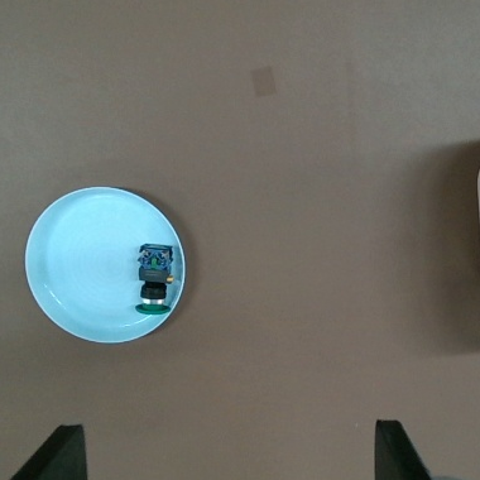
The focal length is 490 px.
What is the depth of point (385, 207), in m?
0.570
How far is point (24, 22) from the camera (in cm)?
53.6
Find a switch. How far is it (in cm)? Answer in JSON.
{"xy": [156, 278], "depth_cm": 55.2}
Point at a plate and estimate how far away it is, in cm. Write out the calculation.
Location: (77, 265)
Endpoints: (25, 265), (185, 265)
Size in pixels = 185 − 25 = 160 px
True size ≈ 18.5 cm
Distance = focal length × true size / size in pixels = 490 × 18.5 / 160 = 56.7 cm
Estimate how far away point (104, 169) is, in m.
0.564
